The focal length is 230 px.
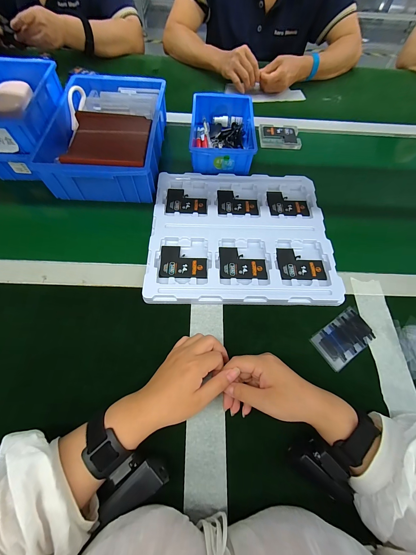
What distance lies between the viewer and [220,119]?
1.864 ft

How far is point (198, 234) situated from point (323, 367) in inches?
11.59

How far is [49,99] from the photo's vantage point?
0.460 metres

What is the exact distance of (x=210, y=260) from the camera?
0.392 metres

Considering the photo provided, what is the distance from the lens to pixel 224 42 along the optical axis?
79.6 cm

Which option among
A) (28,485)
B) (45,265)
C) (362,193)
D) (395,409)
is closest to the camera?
(28,485)

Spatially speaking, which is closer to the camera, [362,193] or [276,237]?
[276,237]

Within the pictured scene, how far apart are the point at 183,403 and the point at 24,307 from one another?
292 millimetres

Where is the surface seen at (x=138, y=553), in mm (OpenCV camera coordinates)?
(-58, 228, 190)

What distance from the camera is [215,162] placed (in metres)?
0.484

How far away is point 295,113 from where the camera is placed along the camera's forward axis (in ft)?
2.146

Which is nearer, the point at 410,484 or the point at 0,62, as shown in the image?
the point at 410,484

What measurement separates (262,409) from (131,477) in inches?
6.27

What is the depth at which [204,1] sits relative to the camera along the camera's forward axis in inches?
27.75

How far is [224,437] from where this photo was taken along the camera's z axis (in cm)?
29.9

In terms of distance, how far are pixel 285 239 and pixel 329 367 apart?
0.222m

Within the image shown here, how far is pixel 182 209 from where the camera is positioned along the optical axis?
44.7 cm

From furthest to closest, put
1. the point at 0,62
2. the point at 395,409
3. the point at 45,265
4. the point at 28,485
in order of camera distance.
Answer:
the point at 0,62 > the point at 45,265 > the point at 395,409 > the point at 28,485

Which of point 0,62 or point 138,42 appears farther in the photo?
point 138,42

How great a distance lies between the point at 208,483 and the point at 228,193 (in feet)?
1.524

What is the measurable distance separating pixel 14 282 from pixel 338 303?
0.532m

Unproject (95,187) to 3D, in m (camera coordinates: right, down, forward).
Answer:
(-0.213, -0.171, 0.436)

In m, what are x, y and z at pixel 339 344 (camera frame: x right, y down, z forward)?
(0.204, 0.103, 0.356)
